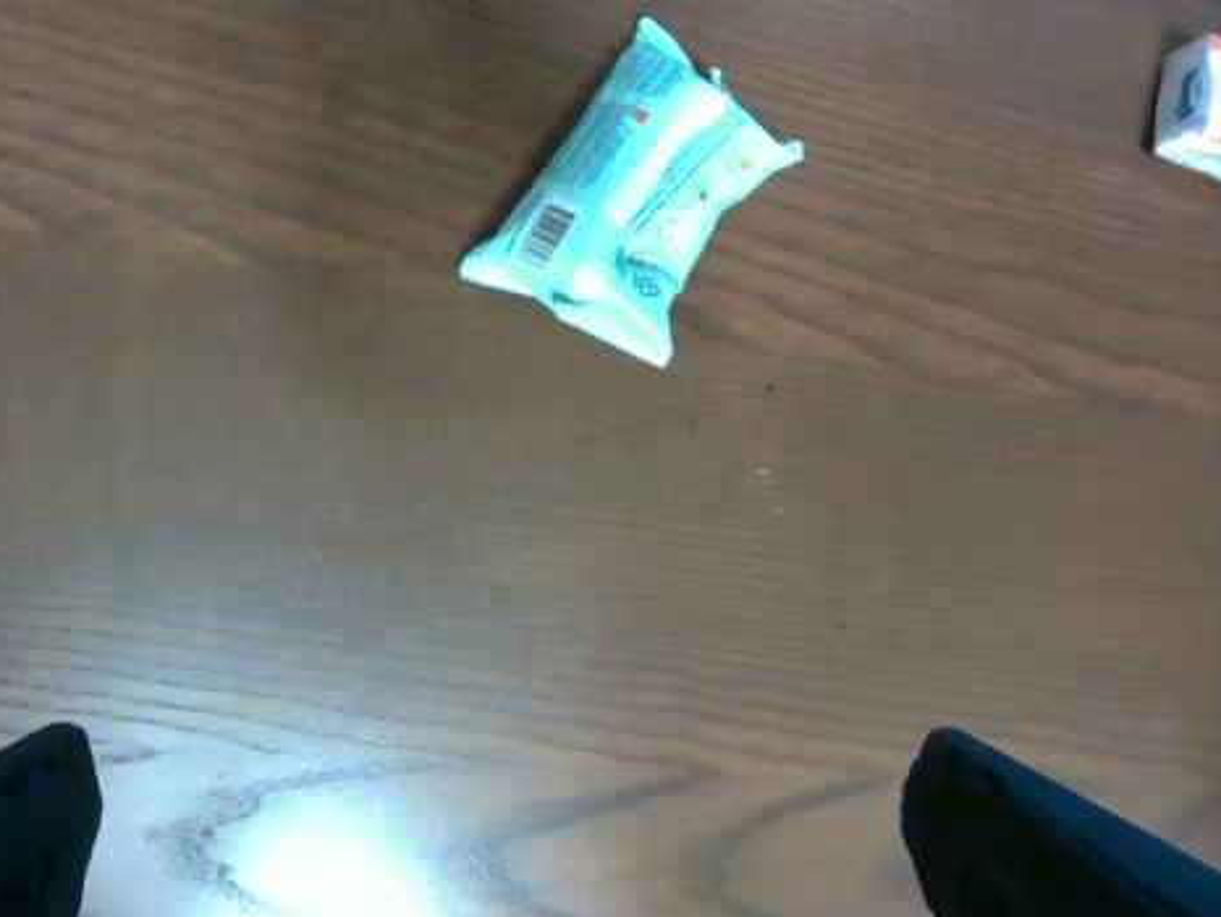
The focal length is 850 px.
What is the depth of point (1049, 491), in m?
0.393
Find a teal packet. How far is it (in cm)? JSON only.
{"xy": [666, 155], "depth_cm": 31.8}
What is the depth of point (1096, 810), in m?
0.072
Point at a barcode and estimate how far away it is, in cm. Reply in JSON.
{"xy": [556, 218], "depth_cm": 30.8}
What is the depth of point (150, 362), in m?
0.311
